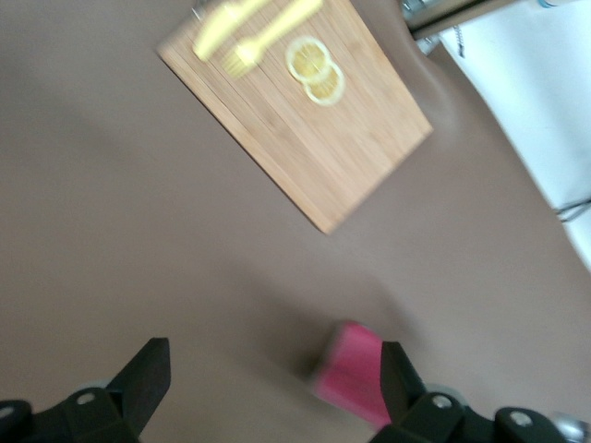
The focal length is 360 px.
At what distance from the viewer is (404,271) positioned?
24.38 inches

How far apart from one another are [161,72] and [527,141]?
617 millimetres

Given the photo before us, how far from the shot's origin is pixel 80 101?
0.426 m

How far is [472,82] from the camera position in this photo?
0.578 metres

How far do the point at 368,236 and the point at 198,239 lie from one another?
0.268 metres

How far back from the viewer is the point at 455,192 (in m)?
0.615

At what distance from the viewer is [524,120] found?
626 millimetres

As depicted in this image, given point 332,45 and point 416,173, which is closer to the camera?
point 332,45

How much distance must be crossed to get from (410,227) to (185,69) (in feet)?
1.365

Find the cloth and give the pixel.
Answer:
(351, 373)

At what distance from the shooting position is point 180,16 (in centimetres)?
43.7

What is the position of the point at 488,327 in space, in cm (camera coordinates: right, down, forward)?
(37.8, 20.2, 70.4)

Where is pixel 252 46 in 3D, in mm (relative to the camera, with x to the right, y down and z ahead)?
(-58, -227, 451)

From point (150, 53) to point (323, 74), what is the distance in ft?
0.733

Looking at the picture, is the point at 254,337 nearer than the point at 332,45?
No

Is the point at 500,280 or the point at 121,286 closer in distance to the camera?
the point at 121,286

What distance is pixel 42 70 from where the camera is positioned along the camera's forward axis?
408 mm

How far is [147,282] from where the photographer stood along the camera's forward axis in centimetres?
49.6
